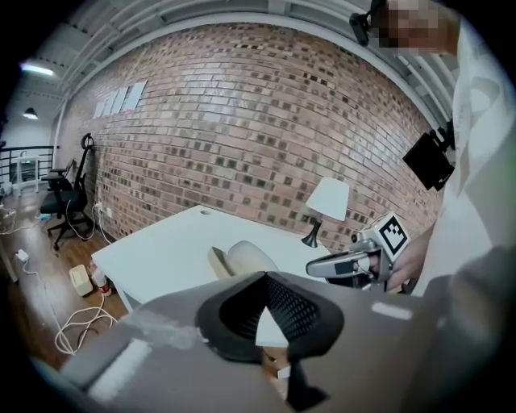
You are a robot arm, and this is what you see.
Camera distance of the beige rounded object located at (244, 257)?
Close to 0.324 m.
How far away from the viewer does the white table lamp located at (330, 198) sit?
Somewhere near 0.517 m.
